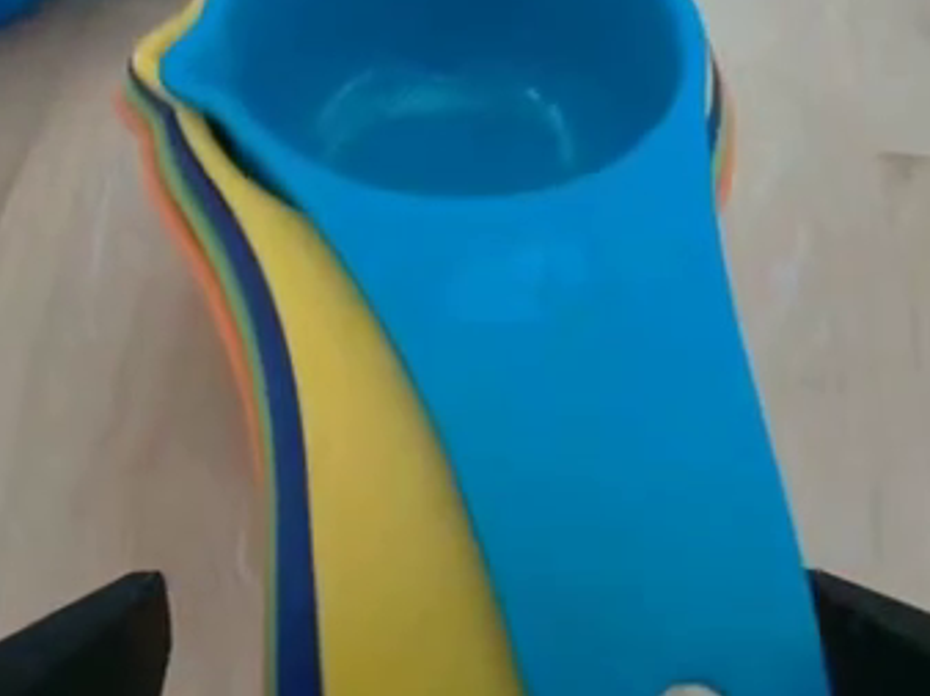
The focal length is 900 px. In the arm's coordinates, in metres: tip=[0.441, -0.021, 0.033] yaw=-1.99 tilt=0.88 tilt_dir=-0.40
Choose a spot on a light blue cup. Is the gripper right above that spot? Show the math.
Light blue cup: at (455, 94)
Where the gripper would land: (469, 607)
Offset right in the image ≈ 0.000 m
Offset up in the image ≈ 0.078 m
Image right, in the arm's axes = (cos(yaw), sin(yaw)) = (cos(-1.99), sin(-1.99)) = (-0.407, -0.913)
Image up, in the arm's axes = (-sin(yaw), cos(yaw)) = (0.913, -0.407)
Move = offset right × image right + offset up × image up = 0.000 × (-0.407, -0.913) + 0.078 × (0.913, -0.407) = (0.071, -0.032) m
Target = tip + move = (0.441, -0.021) + (0.071, -0.032) = (0.512, -0.053) m
Distance to move = √(0.071² + (-0.032)²) = 0.078 m
Lined up (within 0.02 m)? 0.078 ≥ 0.02, so no
